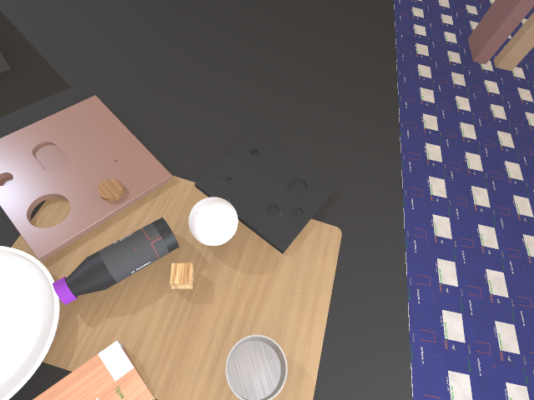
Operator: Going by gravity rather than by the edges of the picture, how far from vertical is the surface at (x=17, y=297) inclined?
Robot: about 90 degrees
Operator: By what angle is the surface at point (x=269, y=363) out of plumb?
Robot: about 90 degrees
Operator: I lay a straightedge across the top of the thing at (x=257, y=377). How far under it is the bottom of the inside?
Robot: about 2.5cm
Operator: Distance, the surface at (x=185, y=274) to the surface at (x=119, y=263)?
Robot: about 7.9cm
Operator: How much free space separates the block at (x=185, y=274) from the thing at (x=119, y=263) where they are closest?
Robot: about 1.6cm
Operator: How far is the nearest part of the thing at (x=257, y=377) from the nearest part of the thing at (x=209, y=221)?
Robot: about 12.1cm
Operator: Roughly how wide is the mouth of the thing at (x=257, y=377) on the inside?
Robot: about 6.7cm
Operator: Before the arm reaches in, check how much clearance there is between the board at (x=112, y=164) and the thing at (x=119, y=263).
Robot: about 4.6cm
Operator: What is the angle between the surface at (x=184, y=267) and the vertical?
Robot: about 89 degrees
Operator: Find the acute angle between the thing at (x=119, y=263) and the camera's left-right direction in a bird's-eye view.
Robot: about 37 degrees
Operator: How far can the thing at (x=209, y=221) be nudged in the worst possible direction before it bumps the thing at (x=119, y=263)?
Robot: about 2.1cm
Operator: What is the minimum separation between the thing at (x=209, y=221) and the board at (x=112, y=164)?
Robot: about 7.9cm
